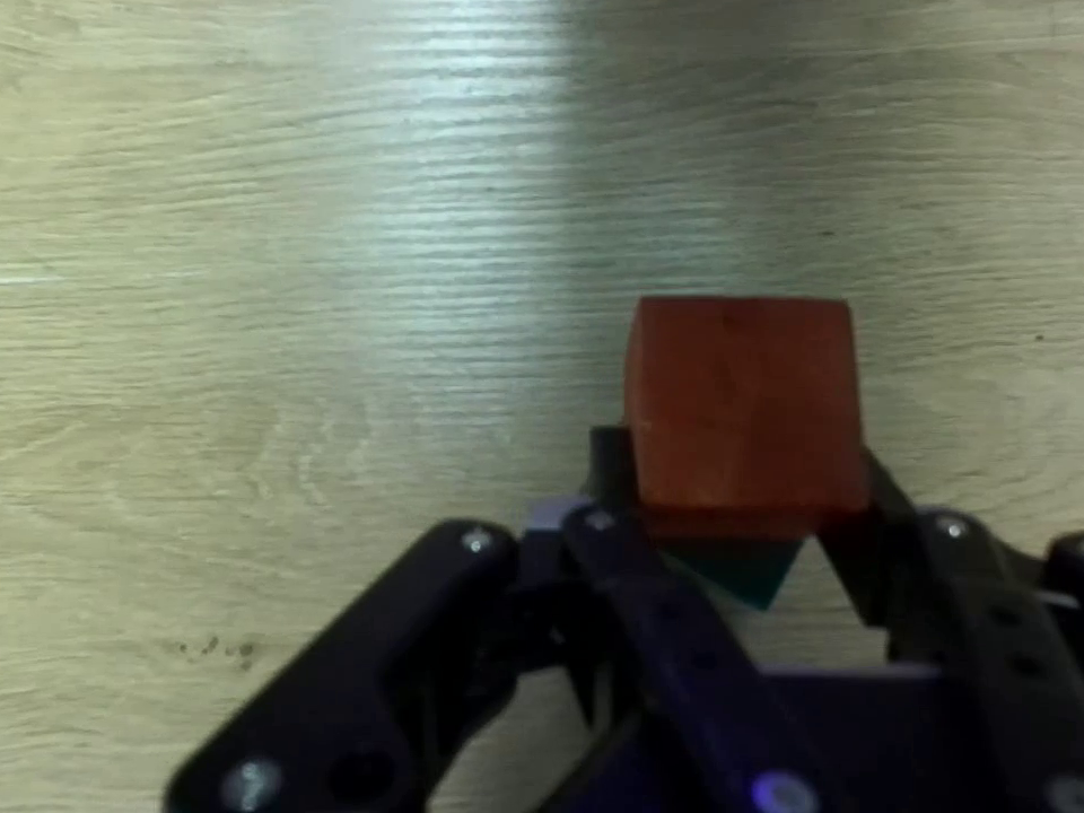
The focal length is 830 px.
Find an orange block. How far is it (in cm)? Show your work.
Pixel: (740, 391)
Endpoints: (746, 298), (746, 539)
Size in pixels = 539 - 298 = 241 px
Real size ≈ 4.4 cm
Distance = focal length * real size / size in pixels = 830 * 4.4 / 241 = 15.2 cm
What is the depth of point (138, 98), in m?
0.259
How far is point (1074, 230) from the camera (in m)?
0.261
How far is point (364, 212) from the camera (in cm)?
25.6
